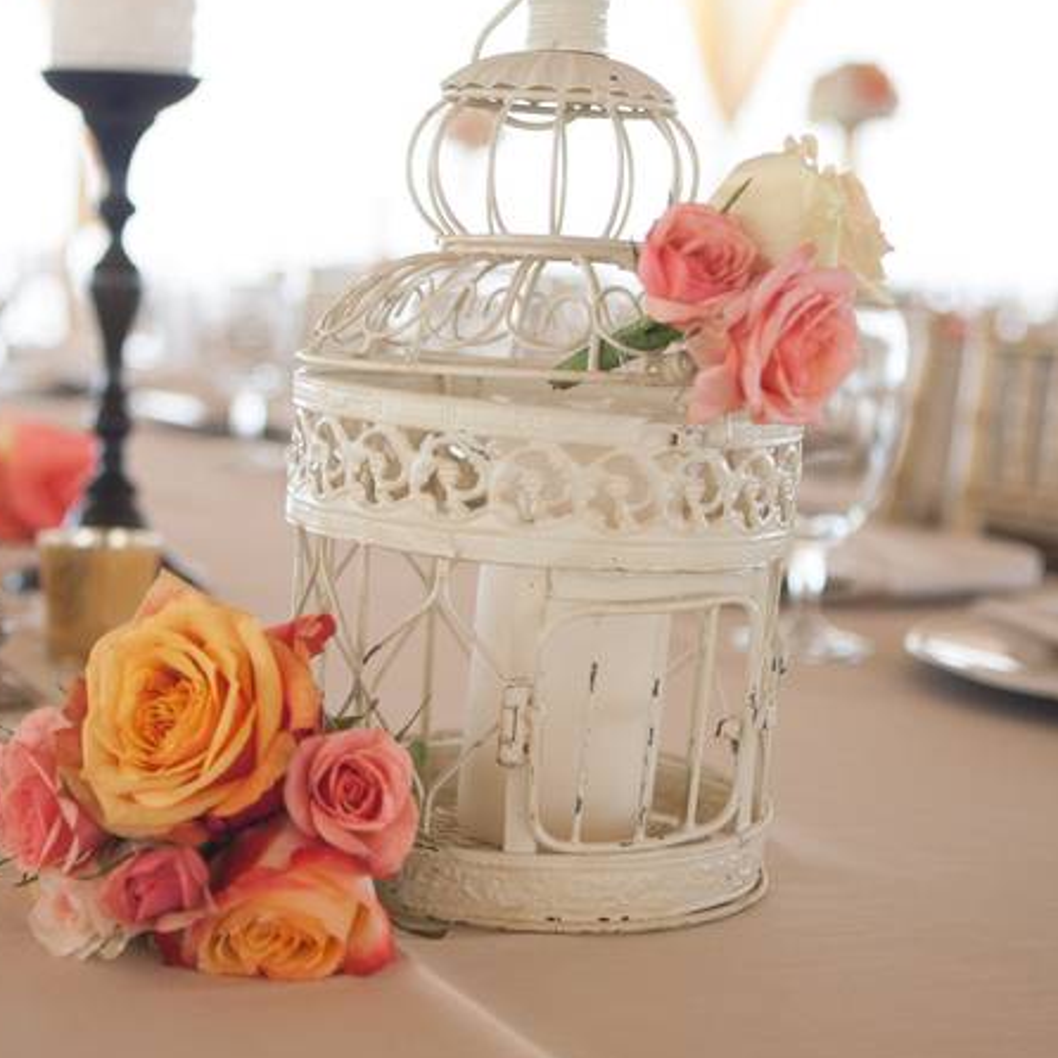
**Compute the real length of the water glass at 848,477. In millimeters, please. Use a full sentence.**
From one end to the other, the water glass at 848,477 is roughly 169 millimeters.

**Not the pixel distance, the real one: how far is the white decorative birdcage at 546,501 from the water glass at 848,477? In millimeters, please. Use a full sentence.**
The estimated distance from the water glass at 848,477 to the white decorative birdcage at 546,501 is 440 millimeters.

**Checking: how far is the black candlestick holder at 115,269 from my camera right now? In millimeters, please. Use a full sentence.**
The black candlestick holder at 115,269 is at a depth of 1429 millimeters.

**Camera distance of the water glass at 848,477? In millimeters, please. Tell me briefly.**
The depth of the water glass at 848,477 is 1375 millimeters.

